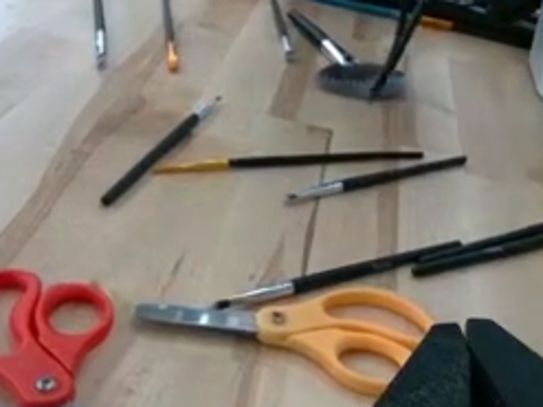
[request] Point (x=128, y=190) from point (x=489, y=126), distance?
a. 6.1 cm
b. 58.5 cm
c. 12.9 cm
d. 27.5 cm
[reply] d
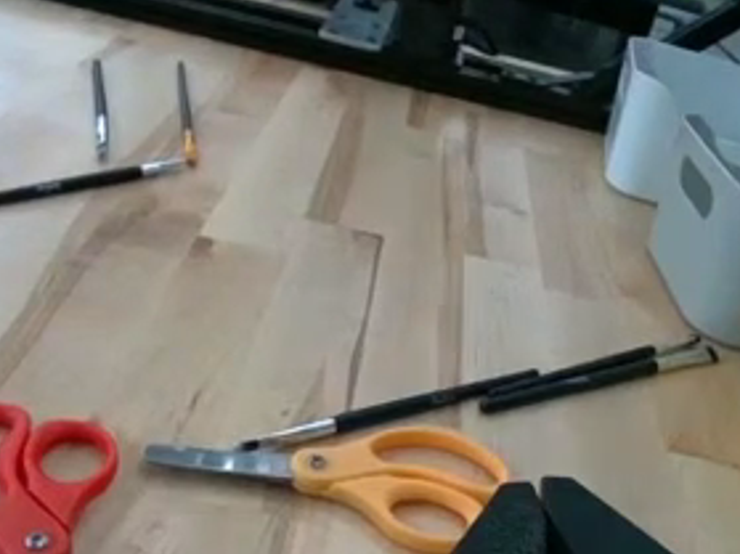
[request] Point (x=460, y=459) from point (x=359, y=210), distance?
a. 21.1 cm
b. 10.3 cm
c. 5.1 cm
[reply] a
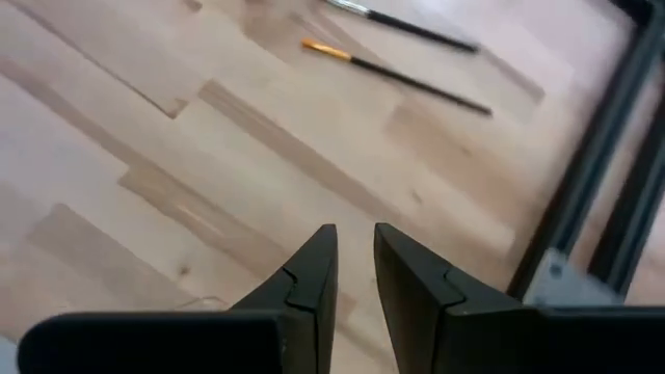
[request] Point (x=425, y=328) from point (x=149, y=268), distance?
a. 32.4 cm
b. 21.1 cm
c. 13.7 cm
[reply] b
